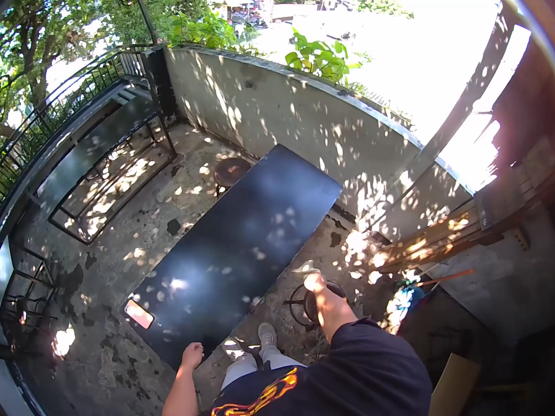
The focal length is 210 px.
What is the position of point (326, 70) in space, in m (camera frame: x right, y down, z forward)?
(0.328, -0.869, 1.121)

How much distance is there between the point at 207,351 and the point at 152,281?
1.294ft

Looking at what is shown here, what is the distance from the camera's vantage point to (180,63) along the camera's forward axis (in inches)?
53.32

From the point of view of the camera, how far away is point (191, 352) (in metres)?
0.549

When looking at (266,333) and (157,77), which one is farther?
(157,77)

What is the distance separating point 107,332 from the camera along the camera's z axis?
1025mm

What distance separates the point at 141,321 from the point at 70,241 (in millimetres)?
1525

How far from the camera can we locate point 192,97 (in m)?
1.678

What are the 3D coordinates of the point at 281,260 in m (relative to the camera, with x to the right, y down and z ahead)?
(0.019, 0.238, 0.949)

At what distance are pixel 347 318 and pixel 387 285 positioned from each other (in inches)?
54.33

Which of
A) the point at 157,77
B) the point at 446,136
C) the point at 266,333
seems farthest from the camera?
the point at 157,77

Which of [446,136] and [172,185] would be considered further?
[172,185]

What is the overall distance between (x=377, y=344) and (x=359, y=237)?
154.6cm

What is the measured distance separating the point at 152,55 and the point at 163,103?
536 mm

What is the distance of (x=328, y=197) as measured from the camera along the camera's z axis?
109.1cm

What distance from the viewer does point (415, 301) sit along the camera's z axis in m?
1.401

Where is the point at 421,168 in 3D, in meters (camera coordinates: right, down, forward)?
(0.763, -0.210, 0.925)

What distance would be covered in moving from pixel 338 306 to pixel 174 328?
27.10 inches

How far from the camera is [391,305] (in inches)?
57.46

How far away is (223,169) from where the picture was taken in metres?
1.388

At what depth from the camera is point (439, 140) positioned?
2.416 ft

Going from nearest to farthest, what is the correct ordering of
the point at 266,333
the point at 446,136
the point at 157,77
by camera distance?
the point at 446,136 < the point at 266,333 < the point at 157,77
